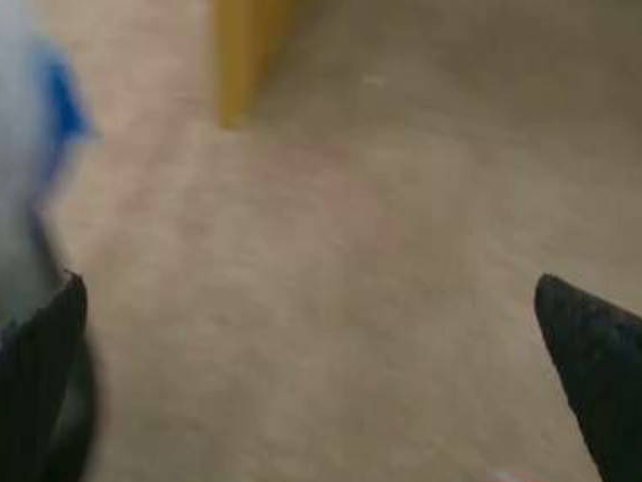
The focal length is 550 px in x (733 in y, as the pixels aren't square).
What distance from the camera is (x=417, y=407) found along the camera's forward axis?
48.0 centimetres

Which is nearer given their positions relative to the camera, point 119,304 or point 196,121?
point 119,304

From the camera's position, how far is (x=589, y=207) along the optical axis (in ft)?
2.121

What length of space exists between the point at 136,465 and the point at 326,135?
0.403 meters

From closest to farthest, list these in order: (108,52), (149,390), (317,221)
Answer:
(149,390) → (317,221) → (108,52)

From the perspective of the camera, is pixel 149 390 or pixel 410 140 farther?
pixel 410 140

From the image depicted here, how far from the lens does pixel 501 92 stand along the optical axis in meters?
0.785

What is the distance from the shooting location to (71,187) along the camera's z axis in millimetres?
642

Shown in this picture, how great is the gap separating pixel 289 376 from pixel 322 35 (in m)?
0.502

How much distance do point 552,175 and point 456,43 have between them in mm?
255

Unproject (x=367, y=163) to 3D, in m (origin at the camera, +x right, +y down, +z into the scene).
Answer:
(0.054, -0.070, 0.683)

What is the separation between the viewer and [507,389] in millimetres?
496

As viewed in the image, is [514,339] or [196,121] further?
[196,121]

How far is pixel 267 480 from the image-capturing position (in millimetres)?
433

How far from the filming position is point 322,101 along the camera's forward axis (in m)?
0.763

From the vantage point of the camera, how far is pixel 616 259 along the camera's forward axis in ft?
1.955

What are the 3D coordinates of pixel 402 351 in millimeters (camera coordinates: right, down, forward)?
(74, 77, 515)

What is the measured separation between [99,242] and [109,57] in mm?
328

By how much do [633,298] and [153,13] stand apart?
756mm

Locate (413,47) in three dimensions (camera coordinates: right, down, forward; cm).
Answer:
(13.4, -21.6, 85.5)

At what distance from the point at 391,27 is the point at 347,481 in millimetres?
605

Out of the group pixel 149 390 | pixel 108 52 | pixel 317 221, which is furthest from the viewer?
pixel 108 52

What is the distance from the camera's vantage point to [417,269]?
58.0 cm
